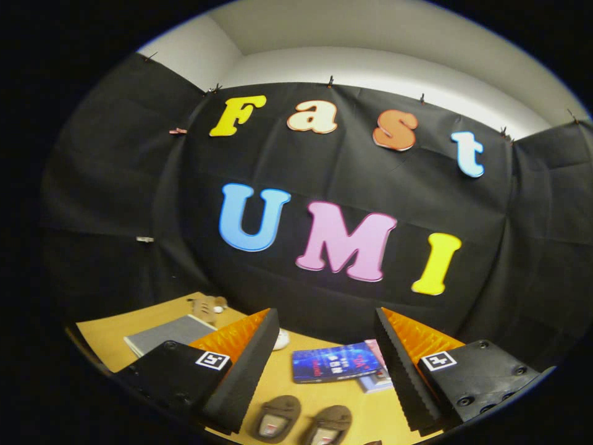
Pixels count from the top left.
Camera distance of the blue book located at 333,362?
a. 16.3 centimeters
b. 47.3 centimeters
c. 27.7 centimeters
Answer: b. 47.3 centimeters
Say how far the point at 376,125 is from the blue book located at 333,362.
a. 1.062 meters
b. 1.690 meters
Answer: a. 1.062 meters
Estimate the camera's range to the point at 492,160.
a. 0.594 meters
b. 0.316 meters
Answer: a. 0.594 meters
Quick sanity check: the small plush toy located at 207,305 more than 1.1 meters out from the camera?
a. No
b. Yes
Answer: a. No
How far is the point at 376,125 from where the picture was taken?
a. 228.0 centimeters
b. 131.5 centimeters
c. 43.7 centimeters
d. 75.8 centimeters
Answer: d. 75.8 centimeters
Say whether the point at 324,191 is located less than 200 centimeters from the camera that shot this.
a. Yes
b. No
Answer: a. Yes
